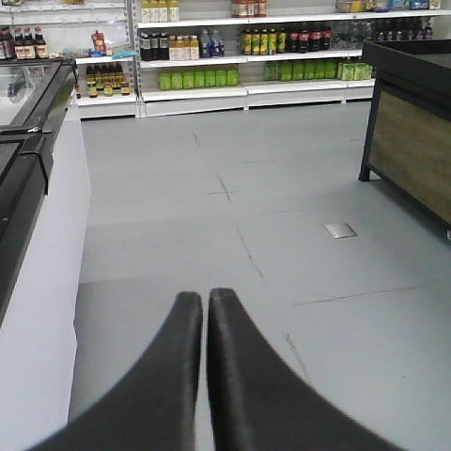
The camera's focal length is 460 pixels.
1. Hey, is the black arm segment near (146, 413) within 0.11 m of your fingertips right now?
Yep
